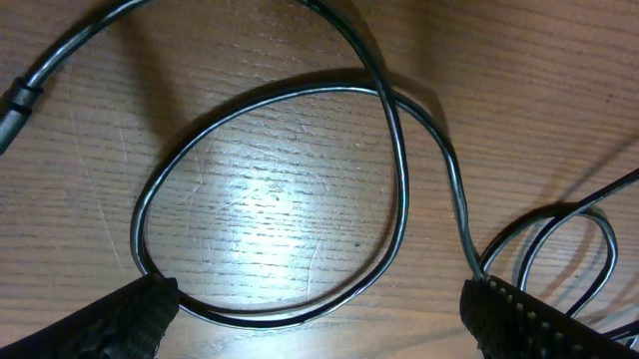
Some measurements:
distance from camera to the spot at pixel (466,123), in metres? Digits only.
0.136
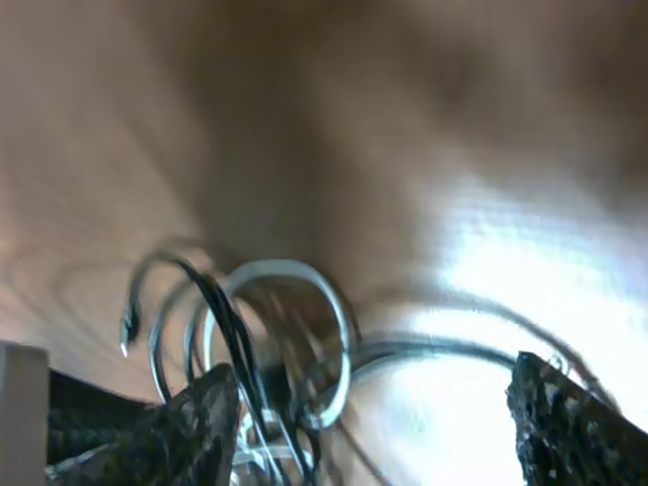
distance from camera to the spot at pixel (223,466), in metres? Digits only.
0.093
